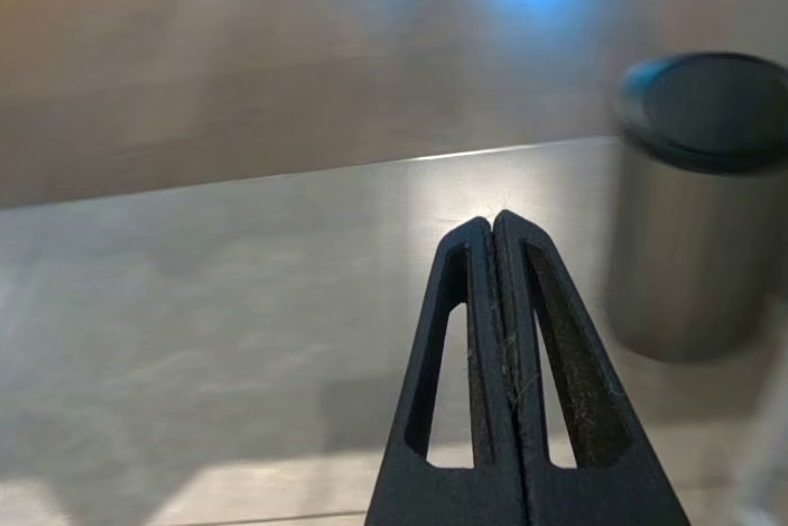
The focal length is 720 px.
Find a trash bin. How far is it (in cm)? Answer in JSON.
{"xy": [719, 110], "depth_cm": 71.7}
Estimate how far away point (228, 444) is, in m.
0.872
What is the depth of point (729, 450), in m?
0.790
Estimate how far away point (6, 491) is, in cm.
86.3
